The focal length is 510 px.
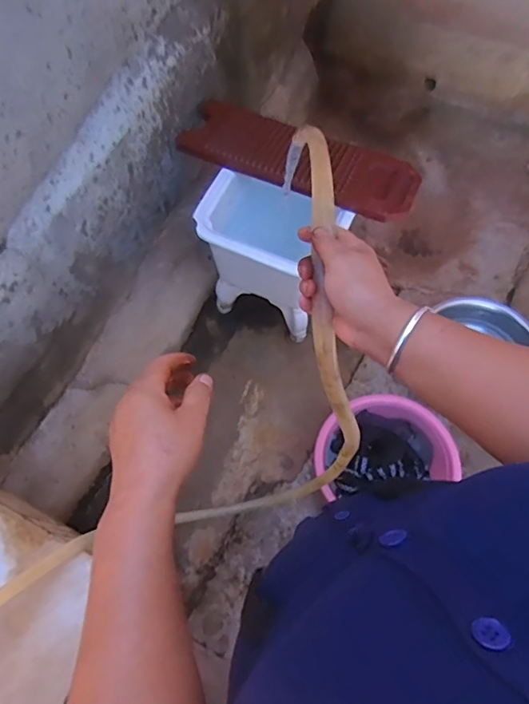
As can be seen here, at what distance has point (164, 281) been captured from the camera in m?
1.416

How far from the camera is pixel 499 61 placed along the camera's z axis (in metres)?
1.662

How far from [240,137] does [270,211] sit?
0.669 ft

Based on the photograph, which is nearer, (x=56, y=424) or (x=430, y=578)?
(x=430, y=578)

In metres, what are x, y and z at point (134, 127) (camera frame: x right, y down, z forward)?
(-0.289, -0.500, 1.128)

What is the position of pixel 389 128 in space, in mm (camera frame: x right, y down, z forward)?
(453, -810, 1839)

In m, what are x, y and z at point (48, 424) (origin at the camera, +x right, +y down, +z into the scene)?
(-0.524, 0.175, 1.229)

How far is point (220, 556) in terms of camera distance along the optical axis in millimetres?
1205

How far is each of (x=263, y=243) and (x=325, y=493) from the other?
607mm

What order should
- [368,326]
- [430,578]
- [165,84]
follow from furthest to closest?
1. [165,84]
2. [368,326]
3. [430,578]

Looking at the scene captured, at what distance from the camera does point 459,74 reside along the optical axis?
5.755 feet

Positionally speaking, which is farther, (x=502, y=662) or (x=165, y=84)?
(x=165, y=84)

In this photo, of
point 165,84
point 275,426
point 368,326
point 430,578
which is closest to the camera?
point 430,578

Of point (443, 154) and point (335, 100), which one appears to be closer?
point (443, 154)

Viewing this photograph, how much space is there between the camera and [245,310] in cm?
158.0

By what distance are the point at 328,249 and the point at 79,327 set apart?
0.919 meters

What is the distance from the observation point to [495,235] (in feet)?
5.290

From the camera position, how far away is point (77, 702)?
0.271m

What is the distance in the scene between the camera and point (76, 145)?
41.29 inches

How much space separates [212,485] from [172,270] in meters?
0.600

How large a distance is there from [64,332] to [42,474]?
1.155ft

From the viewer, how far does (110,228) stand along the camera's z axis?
3.910 ft

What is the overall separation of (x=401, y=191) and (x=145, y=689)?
114.7 centimetres
